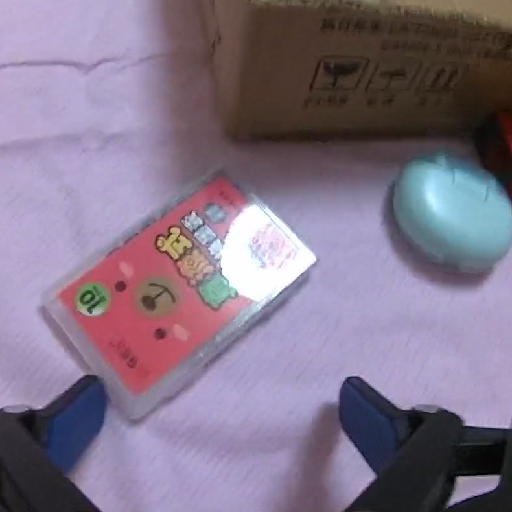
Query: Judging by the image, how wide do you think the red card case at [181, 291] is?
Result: Around 54 mm across.
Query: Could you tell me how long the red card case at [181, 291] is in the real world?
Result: around 91 mm
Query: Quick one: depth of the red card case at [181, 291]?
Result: Looks like 173 mm.
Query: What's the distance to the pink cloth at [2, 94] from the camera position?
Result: Looks like 198 mm.
